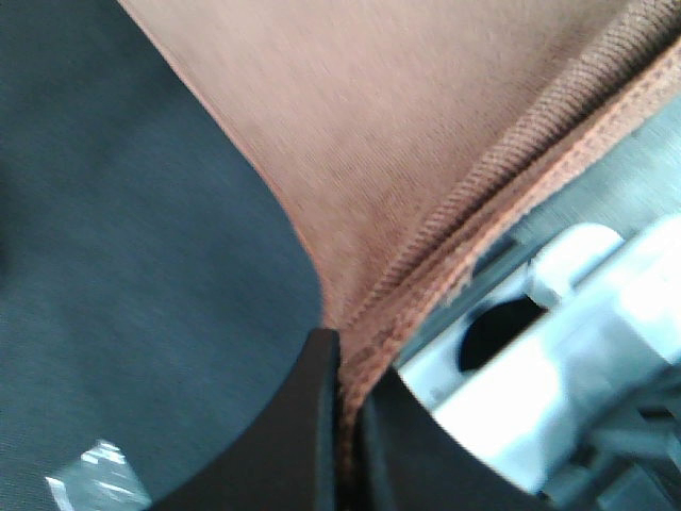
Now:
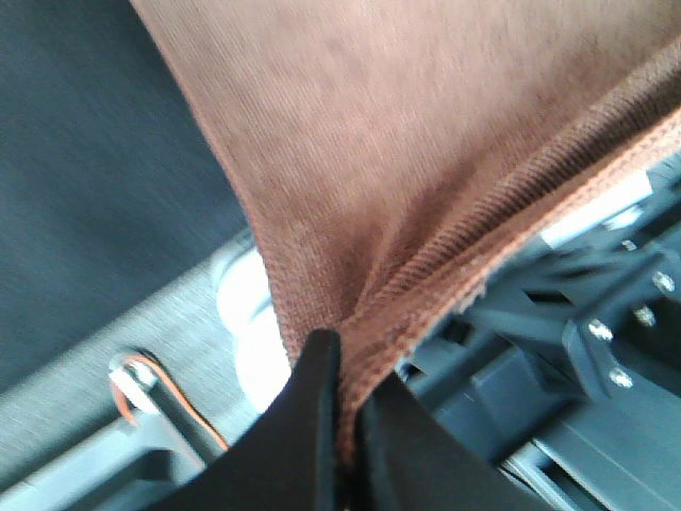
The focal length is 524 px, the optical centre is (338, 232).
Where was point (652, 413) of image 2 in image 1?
out of view
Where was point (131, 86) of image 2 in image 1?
[293, 278]
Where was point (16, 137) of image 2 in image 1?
[224, 323]
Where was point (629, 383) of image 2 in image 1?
out of view
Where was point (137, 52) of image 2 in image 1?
[296, 255]
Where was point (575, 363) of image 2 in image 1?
out of view
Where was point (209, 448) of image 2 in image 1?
out of view
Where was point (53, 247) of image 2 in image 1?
[248, 397]
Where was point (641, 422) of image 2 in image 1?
out of view
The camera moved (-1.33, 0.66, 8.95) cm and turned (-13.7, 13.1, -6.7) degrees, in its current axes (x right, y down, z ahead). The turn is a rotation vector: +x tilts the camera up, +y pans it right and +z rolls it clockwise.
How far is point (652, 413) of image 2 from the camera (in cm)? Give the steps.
In image 1: out of view, so can't triangulate
Depth by eye ≈ 35.0 cm
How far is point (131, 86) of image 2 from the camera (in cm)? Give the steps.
In image 1: (293, 278)
Lens distortion: small
Without the rotation = (293, 278) rotated by (13.7, -13.1, 6.7) degrees = (168, 138)
Disparity in y = 138 - 86 = 52 px
Pixels from centre = 138 - 232 = -94 px
Depth = (focal length * move down - pixels from centre * move ahead) / disparity = (524 * 0.66 - (-94) * 8.95) / 52 = (345.84 - (-841.3)) / 52 = 1187.14 / 52 = 22.8 cm
